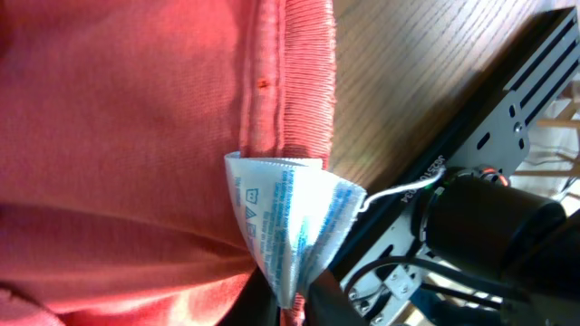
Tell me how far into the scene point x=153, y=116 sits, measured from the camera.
13.5 cm
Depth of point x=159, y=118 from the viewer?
13.6 cm
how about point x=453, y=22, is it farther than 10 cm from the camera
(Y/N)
Y
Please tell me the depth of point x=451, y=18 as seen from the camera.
20.9 cm
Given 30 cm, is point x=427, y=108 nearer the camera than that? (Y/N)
Y
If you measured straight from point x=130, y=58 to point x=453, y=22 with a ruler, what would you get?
21.2 cm
